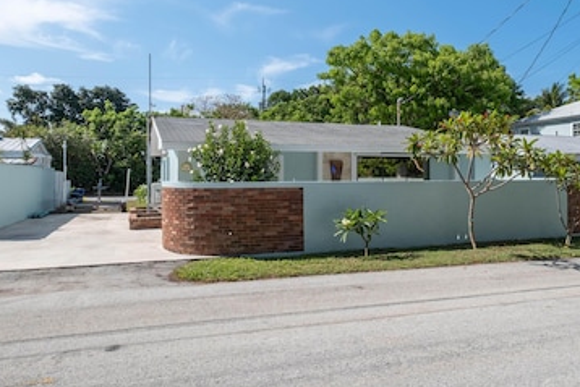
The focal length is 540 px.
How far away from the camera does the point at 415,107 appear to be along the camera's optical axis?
32.4m

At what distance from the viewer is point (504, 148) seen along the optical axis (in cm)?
1119

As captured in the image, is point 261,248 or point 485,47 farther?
point 485,47

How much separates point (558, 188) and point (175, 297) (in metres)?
10.7

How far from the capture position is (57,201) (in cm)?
2816

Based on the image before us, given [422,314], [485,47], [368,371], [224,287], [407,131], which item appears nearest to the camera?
[368,371]

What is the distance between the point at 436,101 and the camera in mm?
31716

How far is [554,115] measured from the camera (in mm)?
34301

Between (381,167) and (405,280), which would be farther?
(381,167)

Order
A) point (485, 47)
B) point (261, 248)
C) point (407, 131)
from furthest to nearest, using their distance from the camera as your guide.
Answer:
point (485, 47), point (407, 131), point (261, 248)

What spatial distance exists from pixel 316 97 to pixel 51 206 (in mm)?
25880

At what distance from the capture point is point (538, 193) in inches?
545

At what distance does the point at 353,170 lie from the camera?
19107mm

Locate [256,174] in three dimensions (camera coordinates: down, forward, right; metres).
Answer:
(-0.45, 12.48, -0.74)

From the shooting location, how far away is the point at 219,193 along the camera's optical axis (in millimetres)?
11404

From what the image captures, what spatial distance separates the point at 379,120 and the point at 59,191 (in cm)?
1824

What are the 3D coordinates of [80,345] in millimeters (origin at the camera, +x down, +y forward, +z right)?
(1490, 5519, -2042)

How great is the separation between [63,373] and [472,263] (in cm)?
783

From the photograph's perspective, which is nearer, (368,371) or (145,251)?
(368,371)

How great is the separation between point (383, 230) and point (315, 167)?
675cm

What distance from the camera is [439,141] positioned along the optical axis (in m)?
11.3

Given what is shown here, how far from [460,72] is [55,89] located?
48.3 meters

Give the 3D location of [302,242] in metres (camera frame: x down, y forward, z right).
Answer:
(1.05, 11.77, 0.28)
